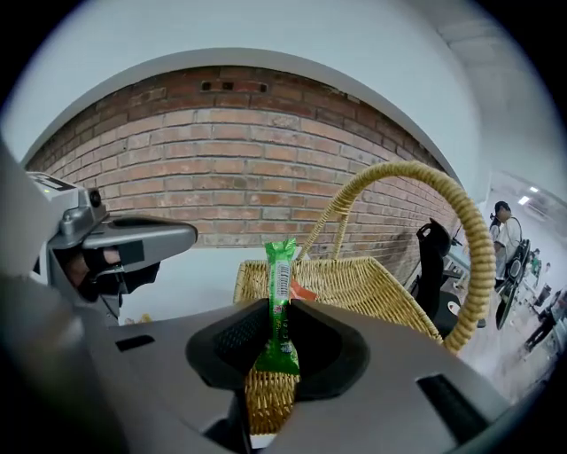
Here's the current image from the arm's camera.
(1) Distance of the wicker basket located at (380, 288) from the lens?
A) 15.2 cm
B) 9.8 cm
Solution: A
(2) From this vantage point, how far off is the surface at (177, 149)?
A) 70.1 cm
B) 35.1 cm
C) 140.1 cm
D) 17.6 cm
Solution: B
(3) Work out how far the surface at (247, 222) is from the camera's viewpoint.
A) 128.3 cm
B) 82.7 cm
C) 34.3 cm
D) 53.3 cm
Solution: D
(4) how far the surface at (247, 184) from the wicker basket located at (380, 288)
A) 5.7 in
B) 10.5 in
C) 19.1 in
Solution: C
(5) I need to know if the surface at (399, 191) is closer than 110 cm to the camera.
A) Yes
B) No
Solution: A
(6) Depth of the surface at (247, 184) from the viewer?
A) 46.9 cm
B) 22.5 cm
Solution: A
